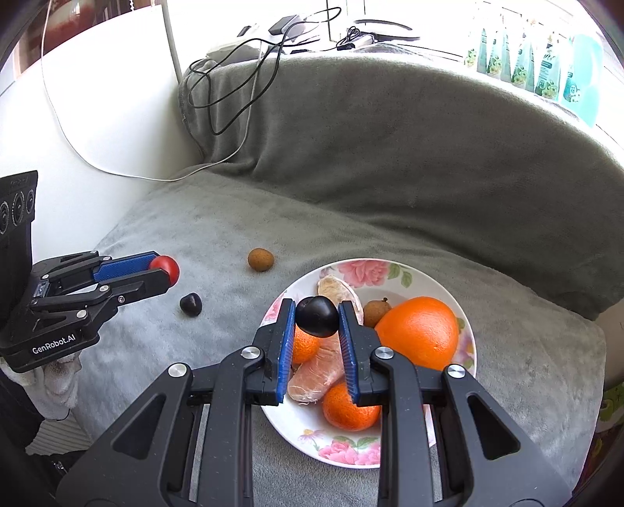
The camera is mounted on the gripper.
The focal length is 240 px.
Of point (343, 136) and point (500, 351), the camera is closer to point (500, 351).
Of point (223, 286) and point (225, 188), the camera is closer to point (223, 286).
The depth at point (119, 220) is 14.2 inches.
Looking through the camera, point (271, 157) is about 13.9 inches away.
The depth at point (155, 159) is 15.2 inches.
